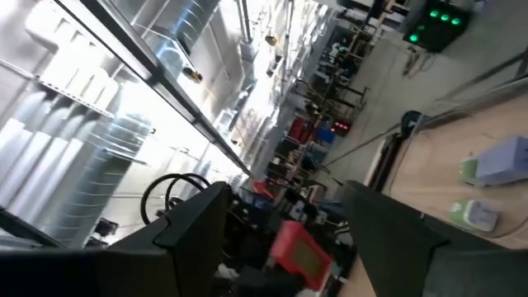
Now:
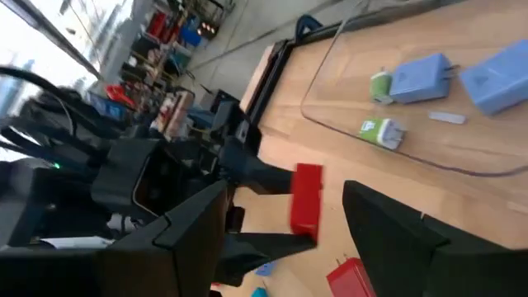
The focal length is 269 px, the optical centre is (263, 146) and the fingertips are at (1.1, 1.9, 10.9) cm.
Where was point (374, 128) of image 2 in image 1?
[460, 209]
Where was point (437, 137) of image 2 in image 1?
out of view
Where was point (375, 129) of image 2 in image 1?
[462, 210]
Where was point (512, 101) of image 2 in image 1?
out of view
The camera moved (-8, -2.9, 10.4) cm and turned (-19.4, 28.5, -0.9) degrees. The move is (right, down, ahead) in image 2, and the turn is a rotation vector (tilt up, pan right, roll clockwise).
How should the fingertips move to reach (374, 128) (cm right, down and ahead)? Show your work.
Match in image 1: (460, 209)
Lens distortion: small
Without the rotation = (460, 209) rotated by (19.4, -28.5, 0.9) degrees = (297, 113)
Parallax in x = 297 − 374 = -77 px
Pixels from centre = 297 − 263 = 34 px
Depth = (focal length × move right − pixels from centre × move ahead) / parallax = (269 × (-8) − 34 × 10.4) / (-77) = (-2152 − 353.6) / (-77) = -2505.6 / (-77) = 32.5 cm
Right of the camera ≈ 13.5 cm
Down from the camera ≈ -2.3 cm
Offset = (right, down, depth) − fingertips = (13.5, -2.3, 32.5) − (1.1, 1.9, 10.9) = (12.4, -4.2, 21.6) cm
Between the fingers? no
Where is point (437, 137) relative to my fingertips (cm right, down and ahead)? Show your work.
Match in image 1: out of view, so can't triangulate
Depth ≈ 29.8 cm
Right of the camera ≈ 19.6 cm
Down from the camera ≈ -1.1 cm
Offset = (right, down, depth) − fingertips = (19.6, -1.1, 29.8) − (1.1, 1.9, 10.9) = (18.5, -3.0, 18.9) cm
Between the fingers? no
